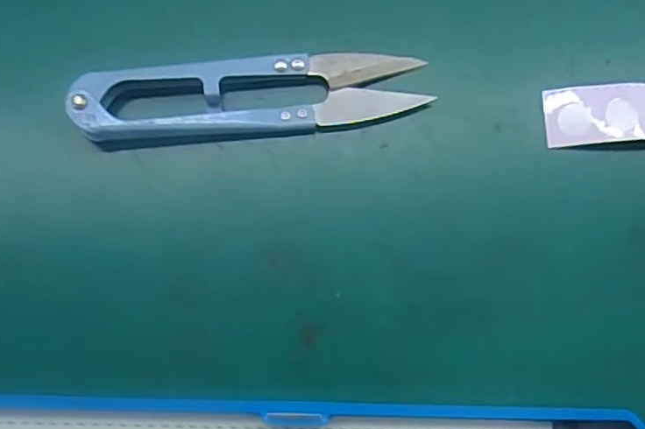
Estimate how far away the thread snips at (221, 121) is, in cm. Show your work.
Edges: (64, 98), (422, 68)
Physical size: about 10.5 cm
Size in pixels = sqrt((422 - 64)^2 + (98 - 68)^2) = 359 px
Focal length: about 600 px
Depth = focal length * physical size / size in pixels = 600 * 10.5 / 359 = 17.5 cm
